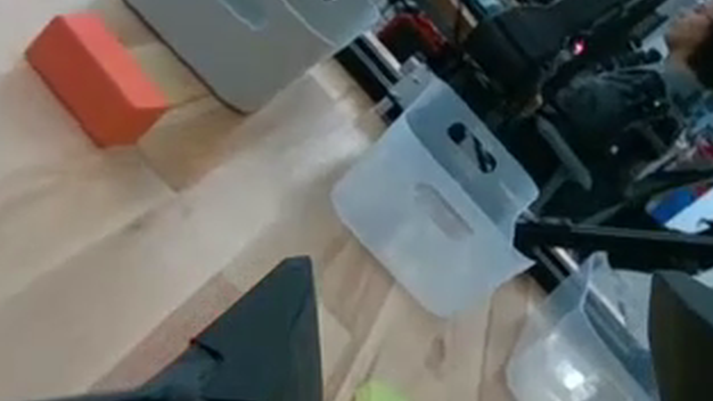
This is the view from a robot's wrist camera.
How far from the camera would you say the point at <28, 349> is? 28.1 cm, roughly.
how about the point at <474, 151>, is it farther than 100 cm from the camera
(Y/N) N
Work out how far the point at <611, 58> is from the camera's viewpoint. Somewhere near 69.7 cm.
Is it more than 100 cm from the camera to the point at <629, 17>? (Y/N) N
